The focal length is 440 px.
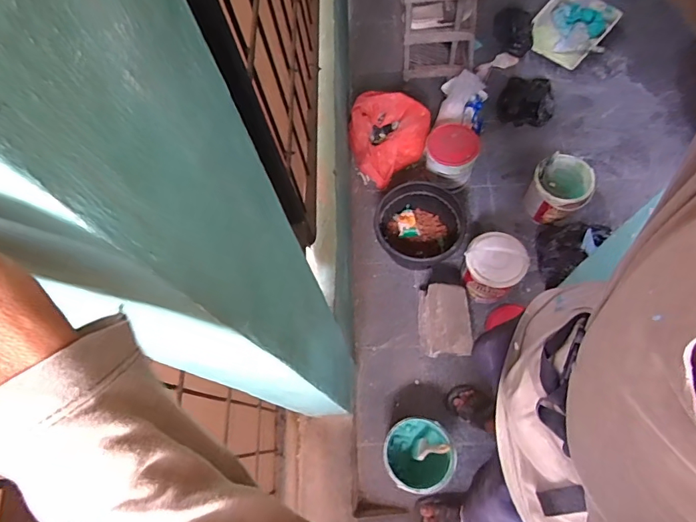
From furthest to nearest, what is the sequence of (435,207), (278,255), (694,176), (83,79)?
(435,207) > (278,255) > (694,176) > (83,79)

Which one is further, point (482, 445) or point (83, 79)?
point (482, 445)

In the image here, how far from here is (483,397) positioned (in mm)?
1408

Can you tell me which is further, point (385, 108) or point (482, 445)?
point (385, 108)

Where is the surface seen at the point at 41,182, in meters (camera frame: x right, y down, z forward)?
(-0.104, -0.027, 0.150)

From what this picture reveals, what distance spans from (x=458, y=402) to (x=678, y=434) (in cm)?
122.2

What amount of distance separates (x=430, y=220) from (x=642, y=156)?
2.882ft

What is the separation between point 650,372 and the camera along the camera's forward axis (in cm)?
27.7

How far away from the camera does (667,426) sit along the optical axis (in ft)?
0.825

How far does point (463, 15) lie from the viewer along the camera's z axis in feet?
5.321

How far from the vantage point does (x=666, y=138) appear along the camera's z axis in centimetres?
173.0

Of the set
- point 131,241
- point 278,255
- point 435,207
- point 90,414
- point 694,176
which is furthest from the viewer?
point 435,207

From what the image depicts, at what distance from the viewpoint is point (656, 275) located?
0.294 meters

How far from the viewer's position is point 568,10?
1818mm

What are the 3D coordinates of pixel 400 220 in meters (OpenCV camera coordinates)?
(0.184, -0.142, 1.556)

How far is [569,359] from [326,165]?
0.809 m

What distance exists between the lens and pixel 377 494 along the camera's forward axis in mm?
1354

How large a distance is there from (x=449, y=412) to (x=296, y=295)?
1.008 m

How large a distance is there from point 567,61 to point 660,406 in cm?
194.3

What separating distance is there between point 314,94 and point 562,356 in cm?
93.7

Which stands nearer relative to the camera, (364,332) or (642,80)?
(364,332)

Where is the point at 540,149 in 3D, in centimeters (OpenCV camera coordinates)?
(75.3, -43.6, 174.1)

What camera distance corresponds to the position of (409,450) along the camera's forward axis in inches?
52.93
